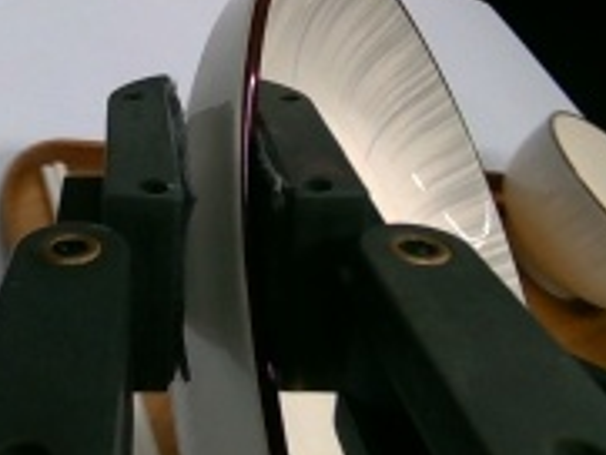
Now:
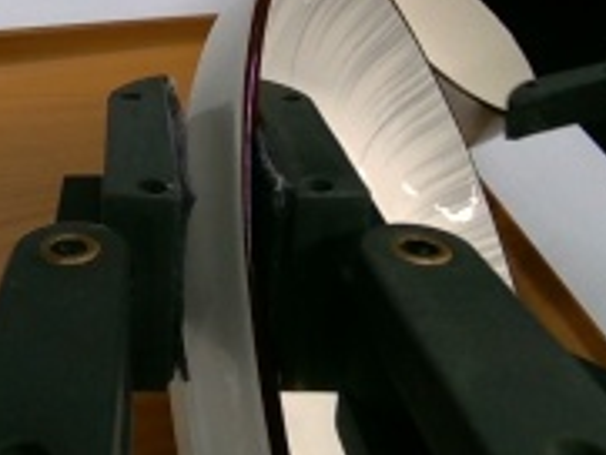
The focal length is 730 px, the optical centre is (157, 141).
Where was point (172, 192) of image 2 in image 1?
on the gripper
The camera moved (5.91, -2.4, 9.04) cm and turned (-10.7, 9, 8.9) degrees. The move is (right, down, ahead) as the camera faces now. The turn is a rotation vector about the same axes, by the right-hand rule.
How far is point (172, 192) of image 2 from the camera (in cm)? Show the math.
Same point in image 1: it moves with the camera, so can't triangulate
Depth ≈ 8.1 cm
